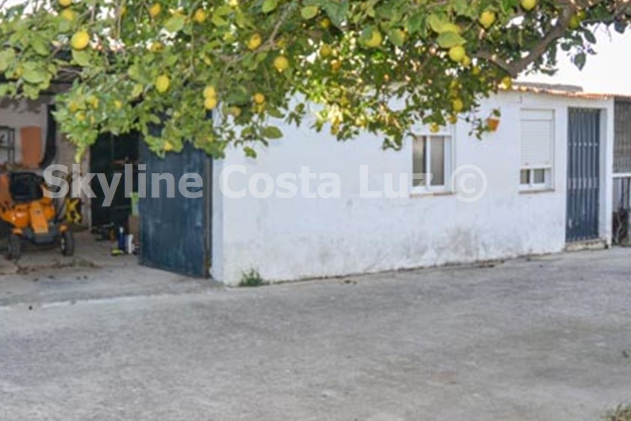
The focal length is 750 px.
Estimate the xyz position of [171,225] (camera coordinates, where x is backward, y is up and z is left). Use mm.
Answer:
(-10386, -206, 2025)

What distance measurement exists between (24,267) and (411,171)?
19.5 feet

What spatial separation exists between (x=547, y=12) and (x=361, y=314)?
467cm

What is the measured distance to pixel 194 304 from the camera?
28.3 ft

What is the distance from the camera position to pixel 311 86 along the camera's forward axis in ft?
16.0

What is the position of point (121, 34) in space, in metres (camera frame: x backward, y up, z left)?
(-2.84, 0.69, 0.76)

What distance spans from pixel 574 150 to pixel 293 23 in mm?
12144

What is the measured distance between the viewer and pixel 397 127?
5.53m

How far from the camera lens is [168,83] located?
2.97 metres

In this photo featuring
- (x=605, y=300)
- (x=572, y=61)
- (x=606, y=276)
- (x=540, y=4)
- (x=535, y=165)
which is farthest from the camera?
(x=535, y=165)

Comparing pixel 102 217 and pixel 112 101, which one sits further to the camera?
pixel 102 217

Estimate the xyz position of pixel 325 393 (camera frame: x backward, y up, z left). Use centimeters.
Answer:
(-555, -134, -7)

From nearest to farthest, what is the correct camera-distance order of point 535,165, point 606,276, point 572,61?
point 572,61
point 606,276
point 535,165

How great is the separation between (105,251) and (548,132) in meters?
8.19

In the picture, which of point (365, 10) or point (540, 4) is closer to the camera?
point (365, 10)

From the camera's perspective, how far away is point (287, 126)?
403 inches

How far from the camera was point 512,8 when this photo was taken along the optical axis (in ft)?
10.4

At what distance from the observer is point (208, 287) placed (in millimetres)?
9535

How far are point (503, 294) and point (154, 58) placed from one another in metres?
7.66

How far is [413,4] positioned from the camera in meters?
2.84

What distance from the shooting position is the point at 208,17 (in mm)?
3102

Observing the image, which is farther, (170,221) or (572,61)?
(170,221)

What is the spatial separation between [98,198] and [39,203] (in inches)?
138
